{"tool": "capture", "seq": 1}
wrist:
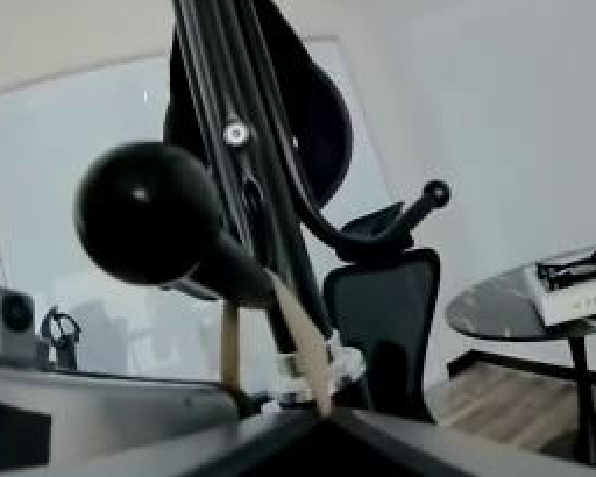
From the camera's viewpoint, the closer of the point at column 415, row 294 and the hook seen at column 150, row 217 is the hook seen at column 150, row 217.
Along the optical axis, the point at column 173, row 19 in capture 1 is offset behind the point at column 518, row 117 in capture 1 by 46 cm.
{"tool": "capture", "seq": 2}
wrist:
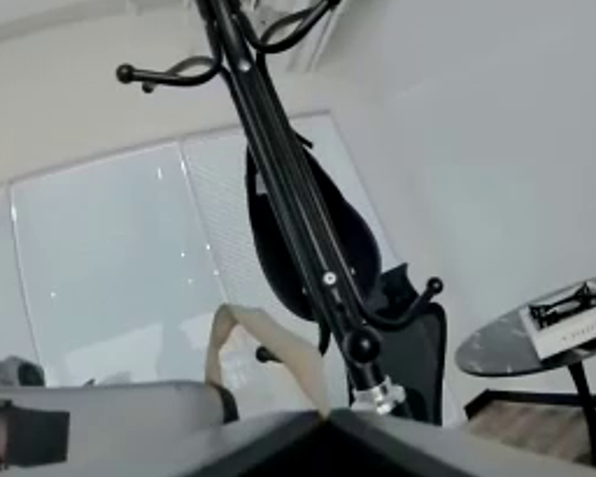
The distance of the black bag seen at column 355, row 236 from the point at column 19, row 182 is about 227 cm.
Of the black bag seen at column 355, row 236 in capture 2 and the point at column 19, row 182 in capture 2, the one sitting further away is the point at column 19, row 182 in capture 2.
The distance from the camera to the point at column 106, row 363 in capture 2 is 168 cm.
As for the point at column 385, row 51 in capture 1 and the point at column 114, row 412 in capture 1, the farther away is the point at column 385, row 51 in capture 1.
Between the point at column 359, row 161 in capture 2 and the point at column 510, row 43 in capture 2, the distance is 124 cm.
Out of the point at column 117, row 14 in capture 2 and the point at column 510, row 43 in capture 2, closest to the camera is the point at column 510, row 43 in capture 2.
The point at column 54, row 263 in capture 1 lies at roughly 159 cm from the camera.
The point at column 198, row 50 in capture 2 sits 234 cm from the camera.
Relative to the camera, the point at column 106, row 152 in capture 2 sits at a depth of 199 cm.
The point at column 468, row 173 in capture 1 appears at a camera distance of 177 cm.
